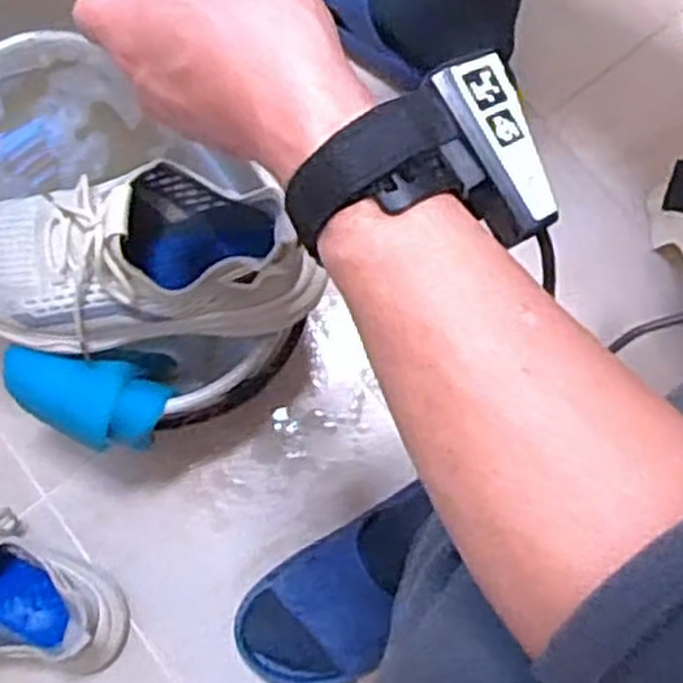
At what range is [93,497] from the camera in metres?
0.804

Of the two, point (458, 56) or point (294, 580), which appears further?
point (458, 56)

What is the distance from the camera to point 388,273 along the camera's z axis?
0.280 metres

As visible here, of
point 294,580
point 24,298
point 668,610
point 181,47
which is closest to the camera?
point 668,610

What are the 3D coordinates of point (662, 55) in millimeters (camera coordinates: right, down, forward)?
(318, -284, 901)

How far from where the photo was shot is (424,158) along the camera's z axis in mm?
290

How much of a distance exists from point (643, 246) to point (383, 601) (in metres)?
0.402

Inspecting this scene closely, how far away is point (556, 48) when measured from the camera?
2.992 feet

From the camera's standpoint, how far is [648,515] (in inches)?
9.56

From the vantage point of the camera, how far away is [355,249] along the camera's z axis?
285 mm

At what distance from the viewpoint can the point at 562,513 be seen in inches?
9.74

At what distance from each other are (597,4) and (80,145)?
539 mm

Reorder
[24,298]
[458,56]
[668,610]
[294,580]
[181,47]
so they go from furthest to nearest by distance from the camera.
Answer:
[458,56]
[294,580]
[24,298]
[181,47]
[668,610]

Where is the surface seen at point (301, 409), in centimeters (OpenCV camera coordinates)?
(-3.9, 6.4, 84.3)

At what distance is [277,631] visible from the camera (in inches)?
30.05

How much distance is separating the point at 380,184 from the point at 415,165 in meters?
0.013

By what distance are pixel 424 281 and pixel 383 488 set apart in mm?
566

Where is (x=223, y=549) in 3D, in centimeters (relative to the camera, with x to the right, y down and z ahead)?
(-10.9, 19.2, 81.4)

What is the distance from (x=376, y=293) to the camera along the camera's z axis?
0.932 feet

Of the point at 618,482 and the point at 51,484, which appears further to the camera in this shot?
the point at 51,484

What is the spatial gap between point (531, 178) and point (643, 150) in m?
0.607

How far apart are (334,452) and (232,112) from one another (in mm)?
551

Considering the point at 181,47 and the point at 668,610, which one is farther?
the point at 181,47
